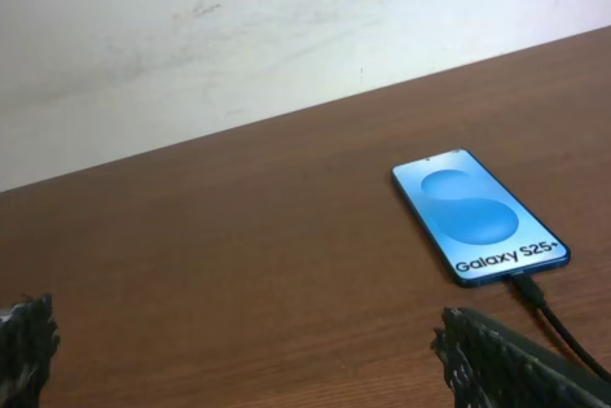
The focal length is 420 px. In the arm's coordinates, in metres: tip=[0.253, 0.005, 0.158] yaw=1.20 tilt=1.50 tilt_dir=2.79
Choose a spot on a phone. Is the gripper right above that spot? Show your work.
Phone: at (493, 241)
Spot straight below the gripper: below the image
Offset right in the image ≈ 0.134 m
Offset up in the image ≈ 0.175 m
Image right, in the arm's axes = (cos(yaw), sin(yaw)) = (cos(1.20), sin(1.20)) = (0.362, 0.932)
Image up, in the arm's axes = (-sin(yaw), cos(yaw)) = (-0.932, 0.362)
Move = offset right × image right + offset up × image up = 0.134 × (0.362, 0.932) + 0.175 × (-0.932, 0.362) = (-0.115, 0.188) m
New position = tip + move = (0.253, 0.005) + (-0.115, 0.188) = (0.138, 0.193) m
Distance to move = √((-0.115)² + 0.188²) = 0.220 m
Lined up (within 0.02 m)? 0.220 ≥ 0.02, so no
